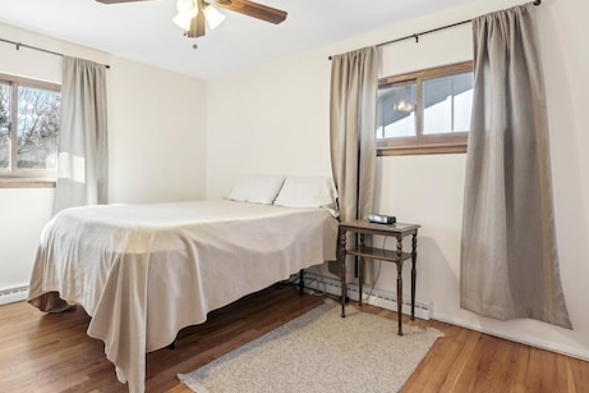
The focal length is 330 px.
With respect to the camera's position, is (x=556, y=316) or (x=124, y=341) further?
(x=556, y=316)

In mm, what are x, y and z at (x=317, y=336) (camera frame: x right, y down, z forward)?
(140, 955, 2389)

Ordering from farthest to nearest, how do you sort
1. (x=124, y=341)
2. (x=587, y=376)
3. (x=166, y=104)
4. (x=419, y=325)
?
(x=166, y=104) > (x=419, y=325) > (x=587, y=376) > (x=124, y=341)

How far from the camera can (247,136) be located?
12.9 ft

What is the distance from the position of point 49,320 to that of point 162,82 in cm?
271

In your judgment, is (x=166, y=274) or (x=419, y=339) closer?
(x=166, y=274)

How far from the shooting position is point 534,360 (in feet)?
7.31

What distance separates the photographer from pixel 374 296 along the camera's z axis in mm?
3004

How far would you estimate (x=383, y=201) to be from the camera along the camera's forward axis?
297 cm

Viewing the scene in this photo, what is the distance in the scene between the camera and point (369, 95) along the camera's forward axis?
2.90m

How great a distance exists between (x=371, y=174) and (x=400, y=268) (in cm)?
84

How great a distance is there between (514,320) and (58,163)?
3.87m

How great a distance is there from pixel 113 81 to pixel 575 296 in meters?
4.22

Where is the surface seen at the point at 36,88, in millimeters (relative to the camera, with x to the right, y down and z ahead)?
(-2422, -1005, 2768)

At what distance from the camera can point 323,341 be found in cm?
232

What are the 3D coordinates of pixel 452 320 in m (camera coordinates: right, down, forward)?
(1.17, 0.92, 2.70)

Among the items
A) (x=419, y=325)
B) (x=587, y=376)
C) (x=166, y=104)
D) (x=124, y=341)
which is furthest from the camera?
(x=166, y=104)

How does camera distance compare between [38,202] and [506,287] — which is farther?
[38,202]

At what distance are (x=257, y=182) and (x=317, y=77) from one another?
126 cm

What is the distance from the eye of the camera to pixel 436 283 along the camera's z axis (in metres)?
2.76

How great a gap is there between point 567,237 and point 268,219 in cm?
190

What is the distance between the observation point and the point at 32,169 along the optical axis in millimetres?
2783

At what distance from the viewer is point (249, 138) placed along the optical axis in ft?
12.8
